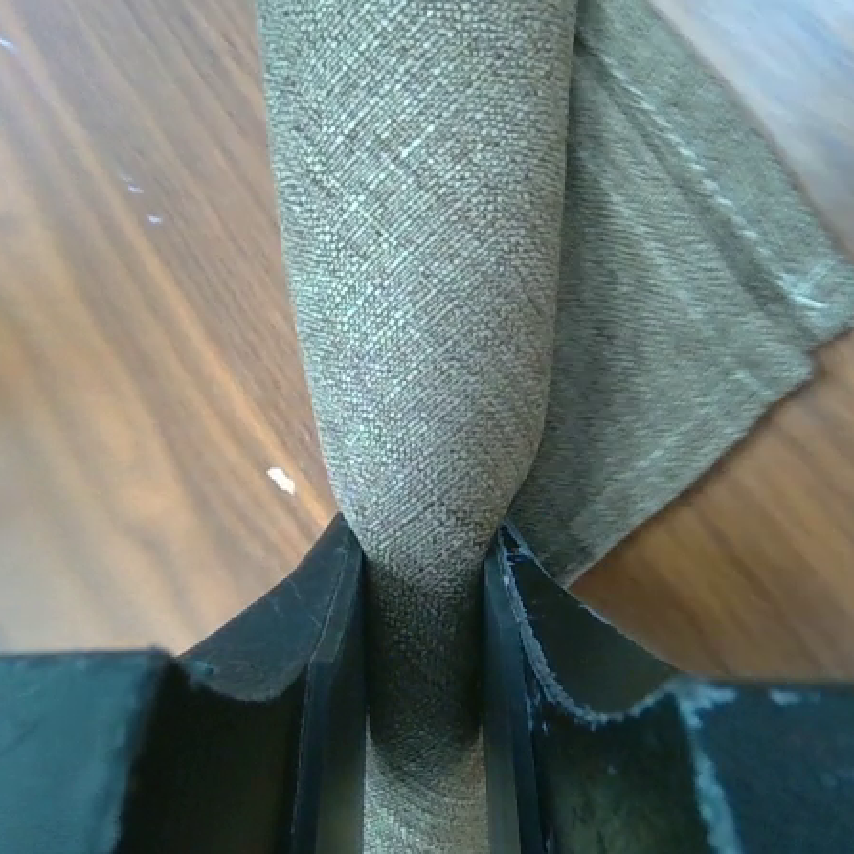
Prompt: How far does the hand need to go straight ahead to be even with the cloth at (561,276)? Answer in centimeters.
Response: 1.9 centimetres

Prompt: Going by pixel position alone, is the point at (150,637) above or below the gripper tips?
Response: below

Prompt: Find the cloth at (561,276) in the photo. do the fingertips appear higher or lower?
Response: lower

